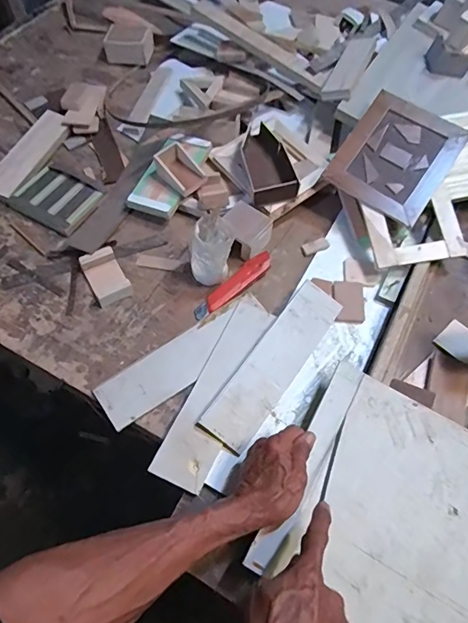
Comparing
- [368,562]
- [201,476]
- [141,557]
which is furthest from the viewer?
[201,476]

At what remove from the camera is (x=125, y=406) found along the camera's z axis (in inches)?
21.78

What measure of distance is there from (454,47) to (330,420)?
717 millimetres

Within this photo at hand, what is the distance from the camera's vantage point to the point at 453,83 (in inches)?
31.89

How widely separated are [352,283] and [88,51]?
2.473ft

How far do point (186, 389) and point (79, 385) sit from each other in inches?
5.60

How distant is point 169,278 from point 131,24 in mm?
627

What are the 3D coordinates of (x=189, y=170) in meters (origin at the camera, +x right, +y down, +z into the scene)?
(-0.075, -0.238, 0.730)

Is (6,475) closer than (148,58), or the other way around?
(148,58)

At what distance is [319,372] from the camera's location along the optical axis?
1.955ft

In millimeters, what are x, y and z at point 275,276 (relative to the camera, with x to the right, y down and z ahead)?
(65, -54, 673)

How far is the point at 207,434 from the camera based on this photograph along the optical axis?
21.26 inches

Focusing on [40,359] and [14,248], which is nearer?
[40,359]

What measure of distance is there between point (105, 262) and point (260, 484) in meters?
0.393

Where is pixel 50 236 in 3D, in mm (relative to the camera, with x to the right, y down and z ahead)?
(-290, -119, 684)

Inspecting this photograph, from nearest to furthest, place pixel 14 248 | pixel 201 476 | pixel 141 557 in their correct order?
pixel 141 557, pixel 201 476, pixel 14 248

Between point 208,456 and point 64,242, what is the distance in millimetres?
396

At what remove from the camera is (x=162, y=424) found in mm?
559

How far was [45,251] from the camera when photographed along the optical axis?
669 mm

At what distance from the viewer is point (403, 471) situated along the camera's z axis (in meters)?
0.500

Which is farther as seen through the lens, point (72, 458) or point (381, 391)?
point (72, 458)

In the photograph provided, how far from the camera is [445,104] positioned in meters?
0.771

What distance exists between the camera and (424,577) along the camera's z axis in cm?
44.9
